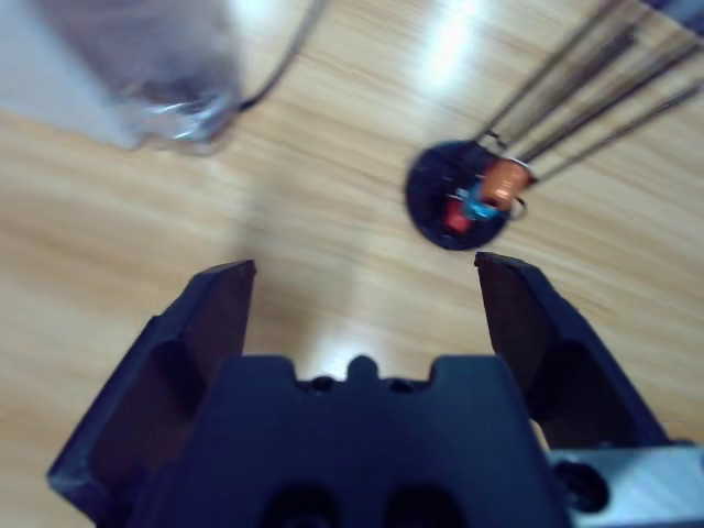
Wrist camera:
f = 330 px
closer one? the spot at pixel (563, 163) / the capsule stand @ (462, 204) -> the capsule stand @ (462, 204)
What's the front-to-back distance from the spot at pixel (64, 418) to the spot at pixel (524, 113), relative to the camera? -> 10.6 centimeters
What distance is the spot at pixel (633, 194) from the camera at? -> 35.9 centimeters
